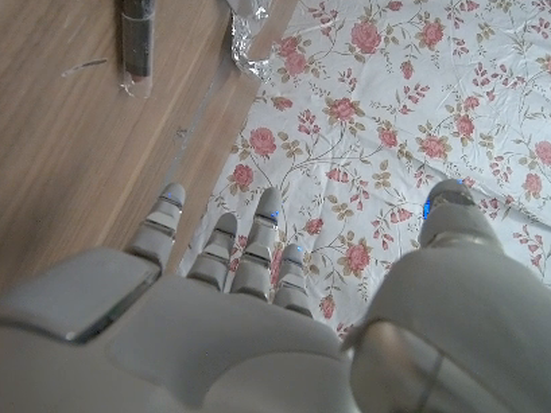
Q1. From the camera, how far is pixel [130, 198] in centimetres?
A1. about 30.5 cm

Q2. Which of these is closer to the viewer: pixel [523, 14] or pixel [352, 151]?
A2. pixel [352, 151]

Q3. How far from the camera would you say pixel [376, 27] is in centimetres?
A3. about 79.2 cm

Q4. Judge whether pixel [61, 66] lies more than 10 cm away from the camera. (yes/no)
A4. yes

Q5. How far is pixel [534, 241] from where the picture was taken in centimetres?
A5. about 72.7 cm

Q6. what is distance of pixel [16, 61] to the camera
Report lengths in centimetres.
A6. about 14.9 cm

